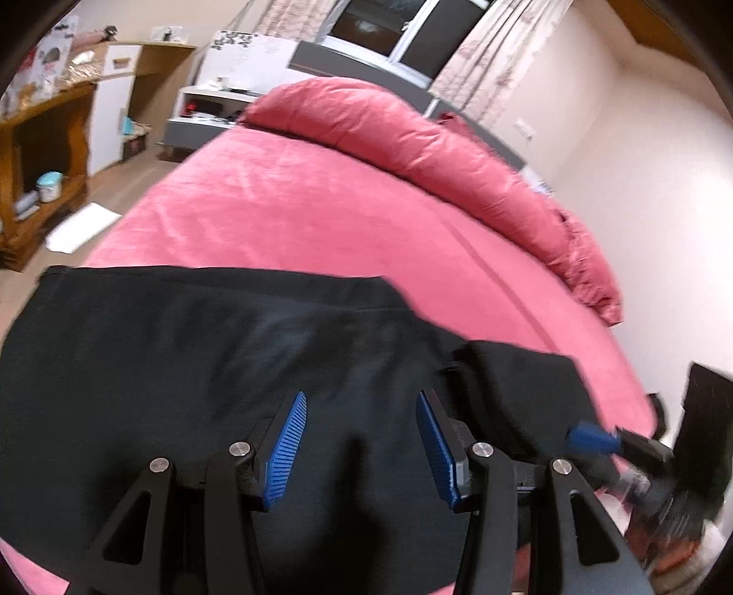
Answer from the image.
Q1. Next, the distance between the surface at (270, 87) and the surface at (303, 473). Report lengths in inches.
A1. 75.4in

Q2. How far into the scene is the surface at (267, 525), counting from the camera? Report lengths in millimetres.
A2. 105mm

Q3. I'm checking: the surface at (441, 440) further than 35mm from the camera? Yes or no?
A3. yes

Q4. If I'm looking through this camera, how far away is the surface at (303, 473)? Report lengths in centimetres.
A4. 13.2cm

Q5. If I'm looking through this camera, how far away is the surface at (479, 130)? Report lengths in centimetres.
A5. 157.1cm

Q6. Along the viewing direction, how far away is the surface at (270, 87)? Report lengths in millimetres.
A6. 1209mm

